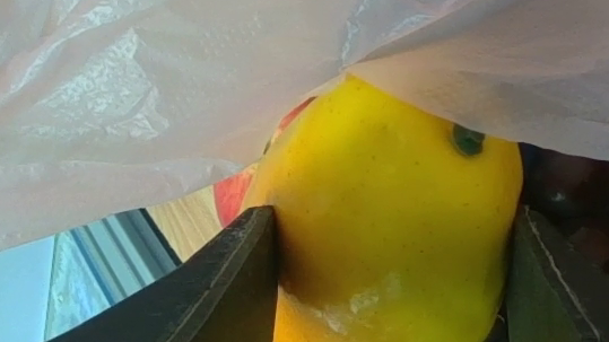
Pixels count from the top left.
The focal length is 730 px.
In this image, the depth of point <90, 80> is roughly 141 millimeters.
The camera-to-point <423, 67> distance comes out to 129 millimeters.
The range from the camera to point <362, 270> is 133 millimeters.
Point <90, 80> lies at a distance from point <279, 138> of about 37 millimeters.
